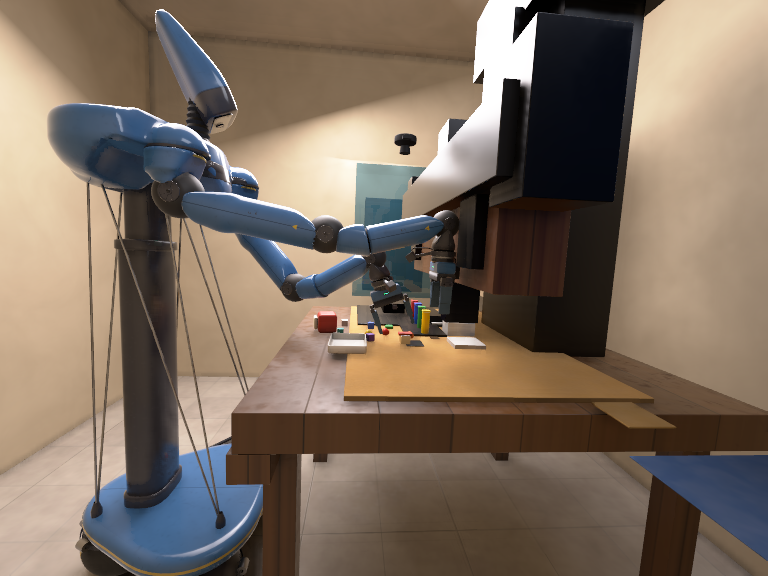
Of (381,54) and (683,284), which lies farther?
(381,54)

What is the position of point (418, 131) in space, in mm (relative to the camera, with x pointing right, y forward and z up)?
(275, 2720, 1246)

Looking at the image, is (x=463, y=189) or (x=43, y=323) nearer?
(x=463, y=189)

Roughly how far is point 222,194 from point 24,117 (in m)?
1.621

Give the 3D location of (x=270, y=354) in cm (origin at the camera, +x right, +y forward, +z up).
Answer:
(-93.6, 281.8, -54.9)

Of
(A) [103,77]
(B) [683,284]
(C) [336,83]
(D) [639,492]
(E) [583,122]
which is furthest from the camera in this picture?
(C) [336,83]

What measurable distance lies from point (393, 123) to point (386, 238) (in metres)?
2.172

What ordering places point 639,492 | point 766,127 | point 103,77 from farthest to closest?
point 103,77
point 639,492
point 766,127

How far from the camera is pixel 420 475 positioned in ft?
5.488

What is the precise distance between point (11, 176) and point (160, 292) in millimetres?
1254

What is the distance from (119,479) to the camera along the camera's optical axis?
1.165 m

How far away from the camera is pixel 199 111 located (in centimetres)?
98.2

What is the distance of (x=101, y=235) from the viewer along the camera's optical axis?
6.906ft

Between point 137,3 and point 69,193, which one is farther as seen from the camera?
point 137,3

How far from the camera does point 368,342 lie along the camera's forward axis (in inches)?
42.80

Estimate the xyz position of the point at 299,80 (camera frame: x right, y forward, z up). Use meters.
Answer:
(-0.645, 2.607, 1.584)

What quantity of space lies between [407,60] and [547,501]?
299.9 cm

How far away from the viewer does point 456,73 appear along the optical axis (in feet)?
8.842

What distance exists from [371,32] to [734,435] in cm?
280.6

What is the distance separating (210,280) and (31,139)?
1.298 m

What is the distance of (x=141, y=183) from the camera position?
92.5cm

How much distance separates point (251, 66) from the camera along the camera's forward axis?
2.569 metres

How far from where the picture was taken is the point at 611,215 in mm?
1030
